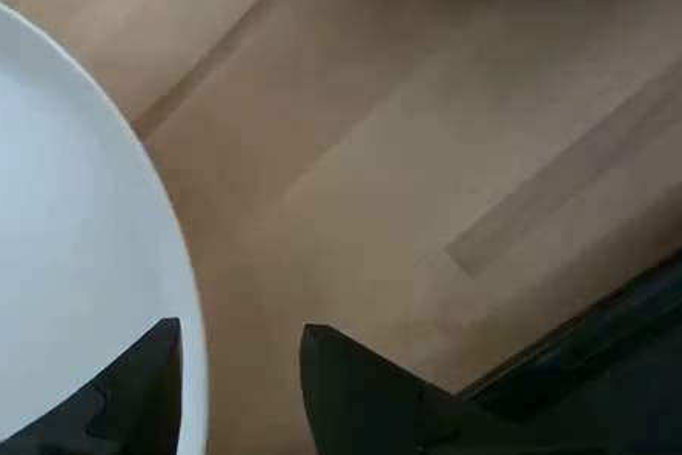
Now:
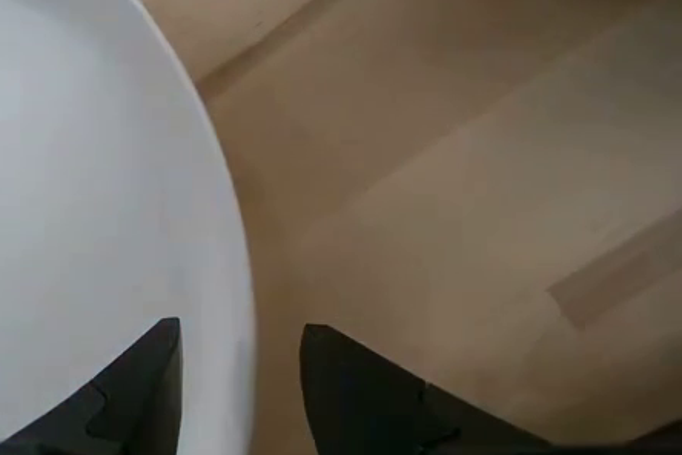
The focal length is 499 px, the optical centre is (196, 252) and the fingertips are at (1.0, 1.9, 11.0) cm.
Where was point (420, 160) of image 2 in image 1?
[328, 157]
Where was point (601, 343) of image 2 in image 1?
[492, 287]
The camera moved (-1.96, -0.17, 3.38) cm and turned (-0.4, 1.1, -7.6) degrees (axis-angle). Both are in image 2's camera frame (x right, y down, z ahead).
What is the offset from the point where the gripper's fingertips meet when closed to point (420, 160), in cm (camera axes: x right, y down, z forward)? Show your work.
Same point in image 1: (328, 157)
Lens distortion: small
Corrected for the turn = (328, 157) rotated by (0.4, -1.1, 7.6) degrees = (330, 171)
Shift in x = 330 − 420 = -90 px
Pixels from centre = 330 − 196 = 134 px
Depth = (focal length × move right − pixels from centre × move ahead) / shift = (499 × (-1.96) − 134 × 3.38) / (-90) = (-978.04 − 452.92) / (-90) = -1430.96 / (-90) = 15.9 cm
Right of the camera = (x − centre x) × depth / focal length = (420 − 196) × 15.9 / 499 = 7.1 cm
Down from the camera = (y − centre y) × depth / focal length = (160 − 252) × 15.9 / 499 = -2.9 cm
From the fingertips = (right, down, depth) − fingertips = (7.1, -2.9, 15.9) − (1.0, 1.9, 11.0) = (6.1, -4.8, 4.9) cm
Is that point where the fingertips would close? no
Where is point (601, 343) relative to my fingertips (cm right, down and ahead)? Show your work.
Same point in image 1: (492, 287)
Lens distortion: small
Corrected for the turn = (492, 287) rotated by (0.4, -1.1, 7.6) degrees = (472, 321)
Shift in x = 472 − 601 = -129 px
Pixels from centre = 472 − 196 = 276 px
Depth = (focal length × move right − pixels from centre × move ahead) / shift = (499 × (-1.96) − 276 × 3.38) / (-129) = (-978.04 − 932.88) / (-129) = -1910.92 / (-129) = 14.8 cm
Right of the camera ≈ 12.2 cm
Down from the camera ≈ 2.8 cm
From the fingertips = (right, down, depth) − fingertips = (12.2, 2.8, 14.8) − (1.0, 1.9, 11.0) = (11.2, 0.9, 3.8) cm
Is that point where the fingertips would close? no
